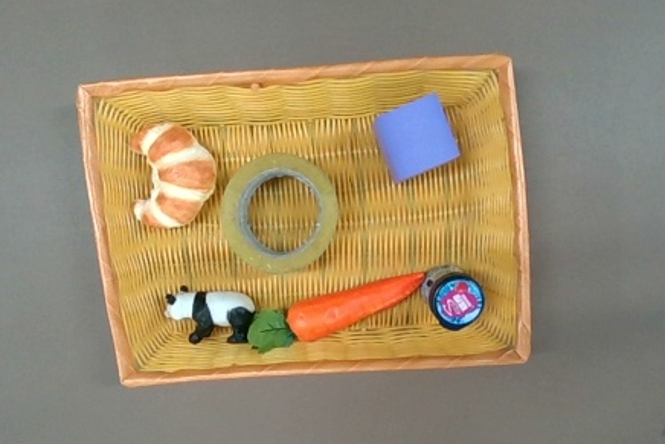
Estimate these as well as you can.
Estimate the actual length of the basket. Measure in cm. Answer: That's around 39.5 cm.
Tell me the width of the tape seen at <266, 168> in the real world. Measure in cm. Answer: Close to 11.3 cm.
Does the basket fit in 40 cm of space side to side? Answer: yes
